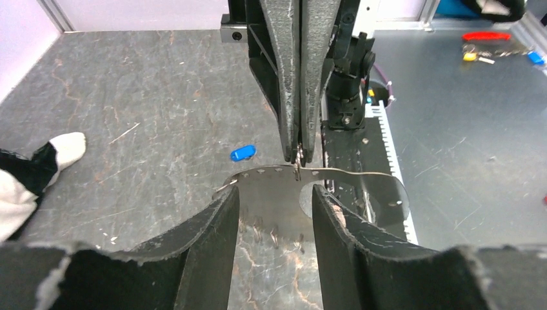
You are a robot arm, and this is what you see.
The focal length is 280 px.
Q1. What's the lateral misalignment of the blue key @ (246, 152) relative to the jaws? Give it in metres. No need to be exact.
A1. 0.05 metres to the left

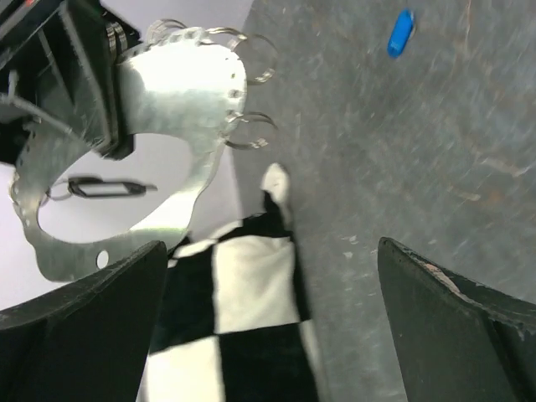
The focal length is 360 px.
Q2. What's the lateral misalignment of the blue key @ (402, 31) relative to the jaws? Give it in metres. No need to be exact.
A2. 0.14 metres to the right

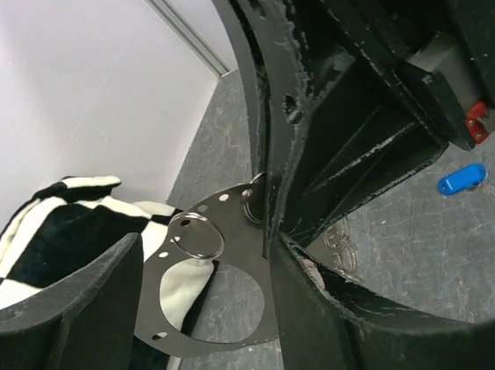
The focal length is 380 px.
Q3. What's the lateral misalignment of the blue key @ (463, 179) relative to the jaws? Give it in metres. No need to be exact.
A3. 0.28 metres to the right

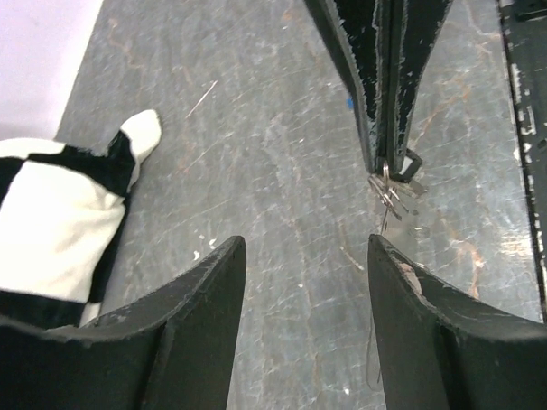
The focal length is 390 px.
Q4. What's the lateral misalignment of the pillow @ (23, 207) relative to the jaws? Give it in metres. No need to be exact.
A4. 0.30 metres to the left

